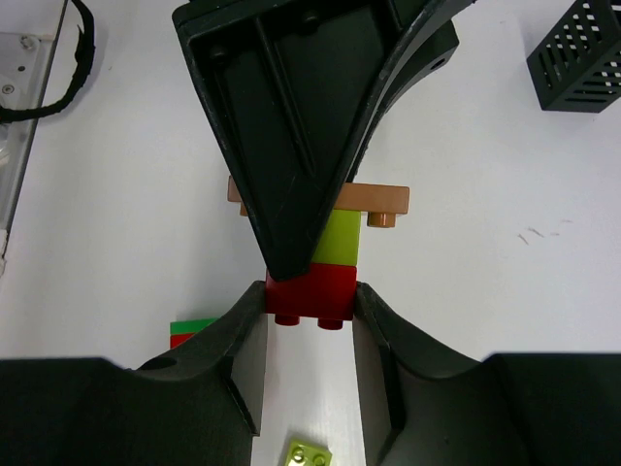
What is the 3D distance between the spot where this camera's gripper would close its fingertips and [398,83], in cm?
9.3

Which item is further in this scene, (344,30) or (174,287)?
(174,287)

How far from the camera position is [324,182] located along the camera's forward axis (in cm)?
12.2

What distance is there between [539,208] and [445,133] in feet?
0.404

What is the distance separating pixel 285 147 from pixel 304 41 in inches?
1.30

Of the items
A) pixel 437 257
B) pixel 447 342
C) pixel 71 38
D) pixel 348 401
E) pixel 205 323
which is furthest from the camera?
pixel 71 38

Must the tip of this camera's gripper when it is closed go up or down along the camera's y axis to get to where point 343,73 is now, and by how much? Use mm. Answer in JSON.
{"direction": "up", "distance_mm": 73}

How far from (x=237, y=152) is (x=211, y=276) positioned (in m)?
0.223

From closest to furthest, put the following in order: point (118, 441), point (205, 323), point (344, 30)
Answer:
point (118, 441), point (344, 30), point (205, 323)

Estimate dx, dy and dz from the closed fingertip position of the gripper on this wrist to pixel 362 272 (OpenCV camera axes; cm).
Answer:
(4.3, 0.9, 19.4)

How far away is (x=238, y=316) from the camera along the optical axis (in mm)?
107

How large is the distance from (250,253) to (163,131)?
149 mm

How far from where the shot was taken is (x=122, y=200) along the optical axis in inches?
13.25

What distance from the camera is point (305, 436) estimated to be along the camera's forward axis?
29.4 cm

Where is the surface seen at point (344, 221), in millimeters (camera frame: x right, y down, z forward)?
(9, -6, 132)

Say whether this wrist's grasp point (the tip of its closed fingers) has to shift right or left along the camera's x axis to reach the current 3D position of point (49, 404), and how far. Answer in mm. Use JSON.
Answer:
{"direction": "left", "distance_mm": 19}

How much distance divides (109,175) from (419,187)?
292 millimetres

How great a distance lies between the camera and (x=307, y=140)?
0.397ft

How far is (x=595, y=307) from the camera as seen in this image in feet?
1.179

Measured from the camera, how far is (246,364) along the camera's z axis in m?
0.094

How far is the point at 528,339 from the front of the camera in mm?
341

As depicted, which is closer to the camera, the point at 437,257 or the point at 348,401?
the point at 348,401

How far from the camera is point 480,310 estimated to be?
34.5cm

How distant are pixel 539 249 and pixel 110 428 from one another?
41.1cm

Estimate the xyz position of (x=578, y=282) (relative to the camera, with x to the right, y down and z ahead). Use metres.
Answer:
(0.253, 0.043, 0.366)

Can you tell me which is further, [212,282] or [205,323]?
[212,282]

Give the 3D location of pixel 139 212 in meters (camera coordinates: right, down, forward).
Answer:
(-0.157, -0.023, 0.335)
